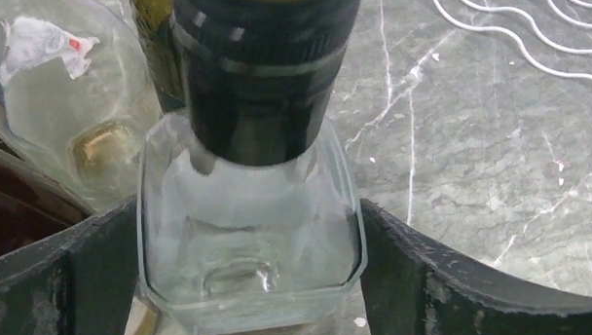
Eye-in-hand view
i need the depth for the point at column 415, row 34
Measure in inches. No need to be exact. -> 17 in
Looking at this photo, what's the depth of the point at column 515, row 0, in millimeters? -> 464 mm
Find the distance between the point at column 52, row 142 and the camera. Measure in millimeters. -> 216 mm
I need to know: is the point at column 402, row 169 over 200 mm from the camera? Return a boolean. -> true
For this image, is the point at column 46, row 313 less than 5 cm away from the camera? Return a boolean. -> false
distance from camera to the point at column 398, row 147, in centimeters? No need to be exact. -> 37 cm
